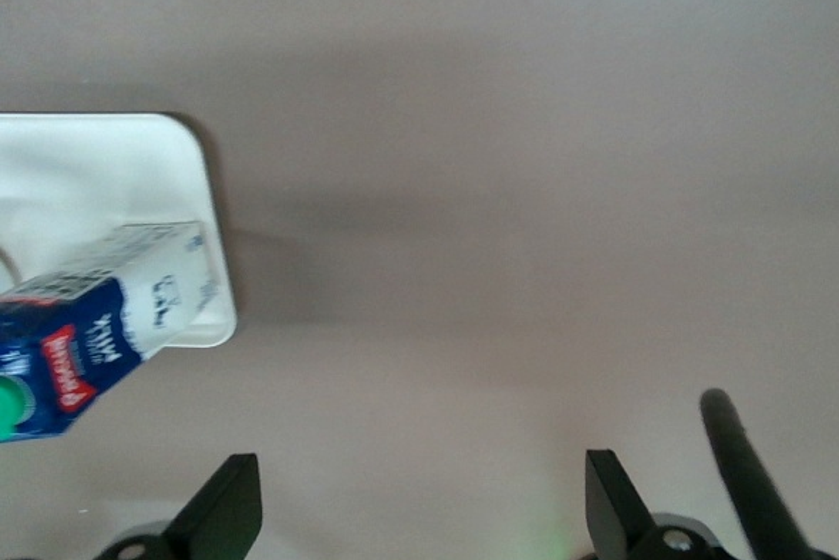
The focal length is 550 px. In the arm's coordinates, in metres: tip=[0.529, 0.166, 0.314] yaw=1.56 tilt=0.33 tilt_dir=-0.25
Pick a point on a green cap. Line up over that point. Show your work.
Green cap: pixel (10, 392)
Spot straight below the gripper: (471, 171)
Error right in the picture ≈ -0.247 m
Error up in the picture ≈ -0.071 m
Picture right, in the arm's axes = (cos(yaw), sin(yaw)) = (cos(1.56), sin(1.56)) = (0.011, 1.000)
Picture up, in the arm's axes = (-sin(yaw), cos(yaw)) = (-1.000, 0.011)
Move = error right × picture right + error up × picture up = -0.247 × (0.011, 1.000) + (-0.071) × (-1.000, 0.011) = (0.068, -0.248) m
New position = tip + move = (0.529, 0.166) + (0.068, -0.248) = (0.597, -0.082) m
Length of the move = √(0.068² + (-0.248)²) = 0.257 m
Lined up before the move (within 0.02 m)? 0.257 ≥ 0.02, so no
